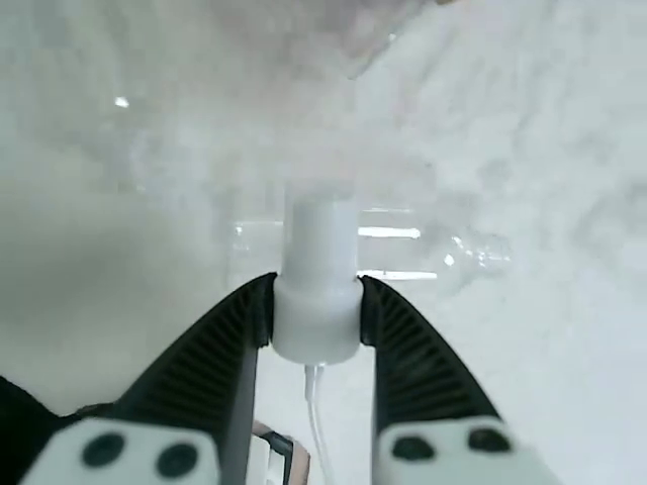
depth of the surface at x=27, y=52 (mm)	176
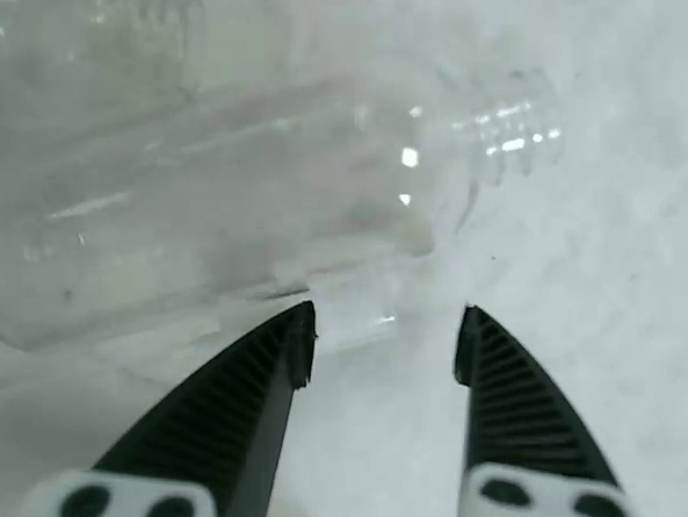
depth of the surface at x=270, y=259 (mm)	140
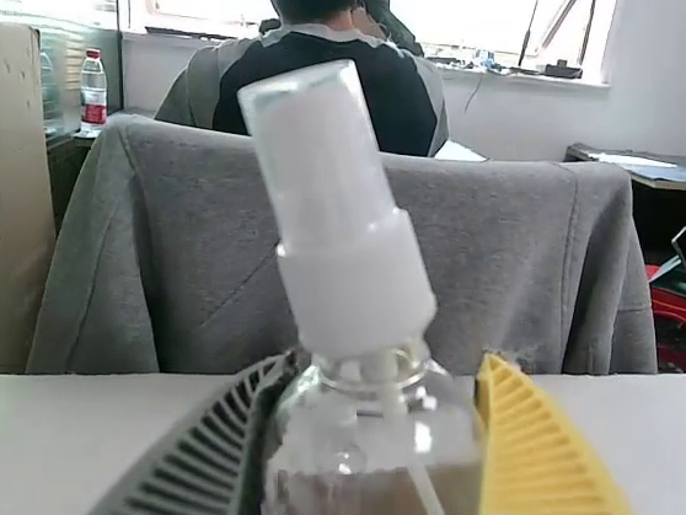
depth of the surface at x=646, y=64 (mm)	2393
